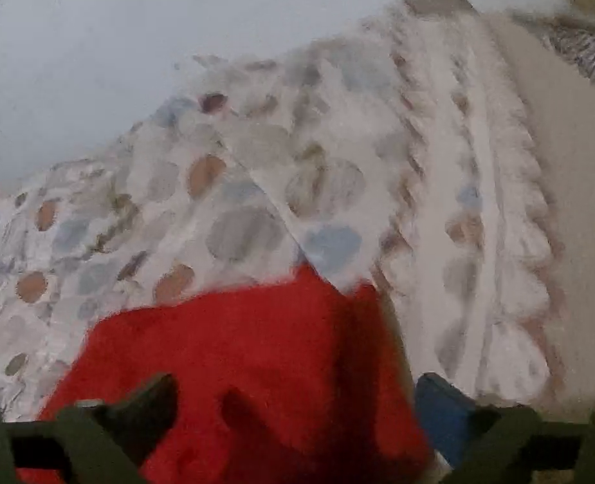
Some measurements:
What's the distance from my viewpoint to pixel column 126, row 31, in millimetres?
approximately 1400 millimetres
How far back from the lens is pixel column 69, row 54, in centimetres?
approximately 145.7 centimetres
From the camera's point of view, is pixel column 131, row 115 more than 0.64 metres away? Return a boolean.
true
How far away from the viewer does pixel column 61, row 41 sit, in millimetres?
approximately 1432 millimetres
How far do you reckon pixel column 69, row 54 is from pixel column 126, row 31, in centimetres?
approximately 24.6 centimetres
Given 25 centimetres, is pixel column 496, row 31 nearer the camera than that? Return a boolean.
false
